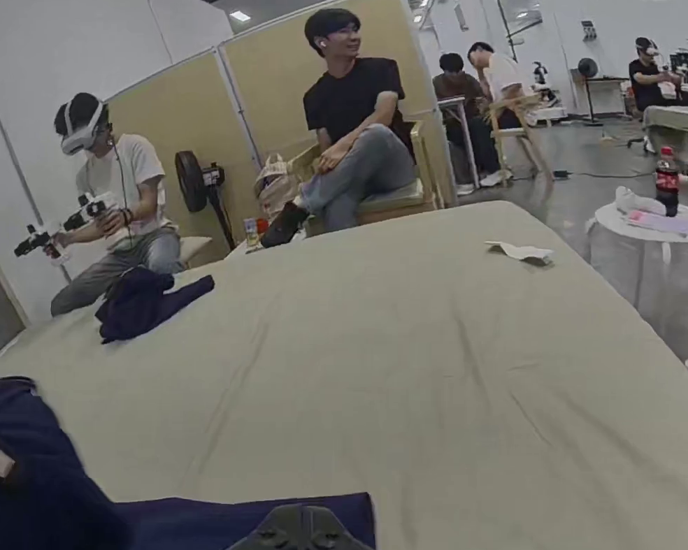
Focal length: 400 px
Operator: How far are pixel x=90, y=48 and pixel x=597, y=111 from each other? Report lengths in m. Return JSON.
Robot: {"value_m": 7.456}
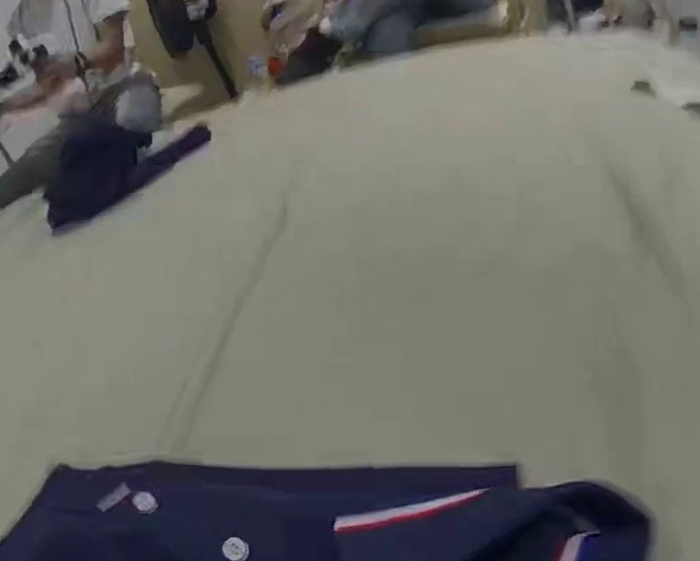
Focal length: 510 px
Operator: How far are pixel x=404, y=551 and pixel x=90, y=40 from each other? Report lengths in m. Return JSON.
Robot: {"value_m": 1.691}
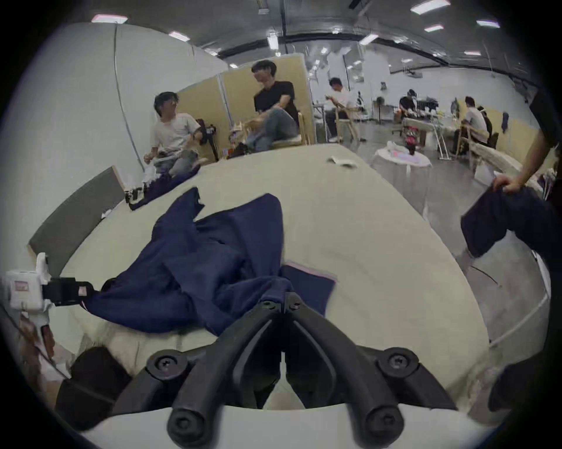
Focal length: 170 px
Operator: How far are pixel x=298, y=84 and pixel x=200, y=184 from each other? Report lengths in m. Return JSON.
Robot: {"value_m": 1.579}
